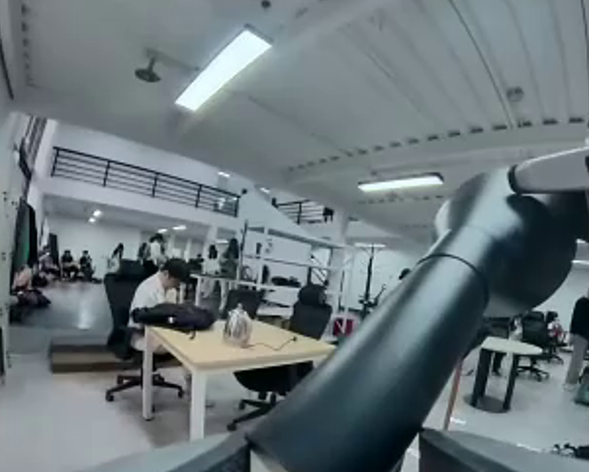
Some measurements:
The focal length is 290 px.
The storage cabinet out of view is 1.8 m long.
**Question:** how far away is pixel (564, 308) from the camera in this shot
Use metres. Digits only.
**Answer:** 4.14

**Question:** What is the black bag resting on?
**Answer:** The black bag is on the light wooden table.

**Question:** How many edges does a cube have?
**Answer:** Twelve edges

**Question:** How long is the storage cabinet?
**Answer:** The storage cabinet is 1.8 m long.

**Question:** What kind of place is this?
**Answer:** A large indoor workspace

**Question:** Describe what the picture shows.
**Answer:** A dark robot arm reaches across a bright open workspace where a person in a white top sits at a table and other people gather in the background.

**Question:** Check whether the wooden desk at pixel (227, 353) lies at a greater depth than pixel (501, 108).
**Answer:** No

